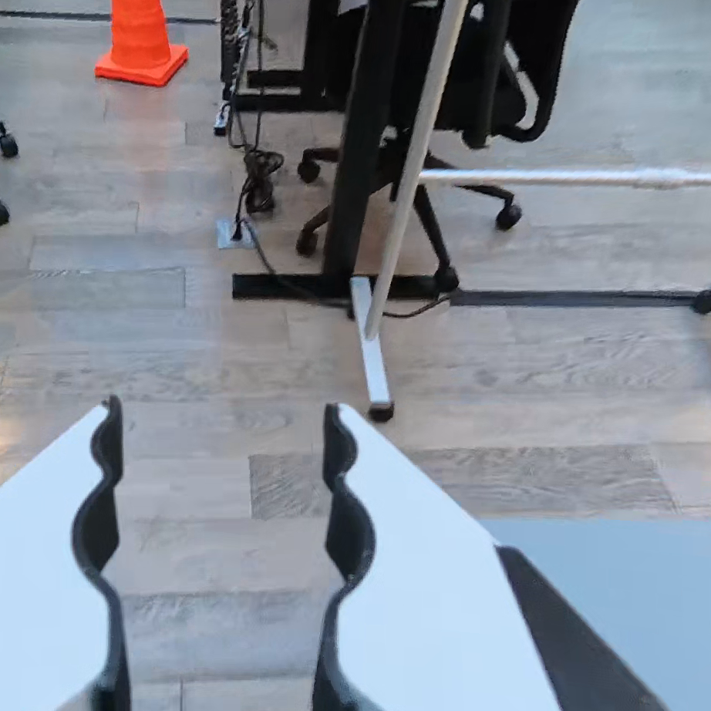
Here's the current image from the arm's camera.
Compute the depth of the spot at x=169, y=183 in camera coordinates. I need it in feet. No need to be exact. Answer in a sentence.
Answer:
It's roughly 7 feet from the lens.
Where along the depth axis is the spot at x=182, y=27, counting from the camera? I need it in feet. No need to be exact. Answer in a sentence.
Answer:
Its depth is about 10 feet.
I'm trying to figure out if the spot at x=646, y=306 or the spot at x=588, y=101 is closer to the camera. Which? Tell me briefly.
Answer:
the spot at x=646, y=306
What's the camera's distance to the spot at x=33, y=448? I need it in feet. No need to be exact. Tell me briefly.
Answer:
4 feet from the camera.
